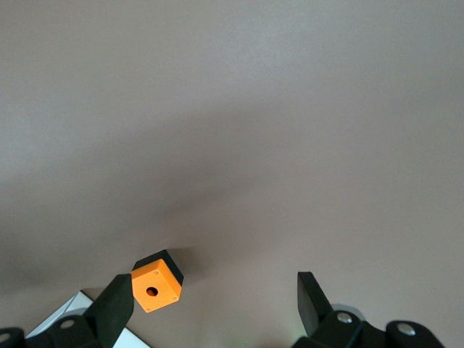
Looking down the gripper's axis, how far ahead of the tips is the orange cube located at (155, 288)?
Still 32.5 cm.
Am I to the right of the orange cube located at (155, 288), meaning I should slide left?
Yep
What vertical offset, in the gripper frame, lies between the orange cube located at (155, 288) and the gripper's approach axis?
Target offset 18.4 cm down.
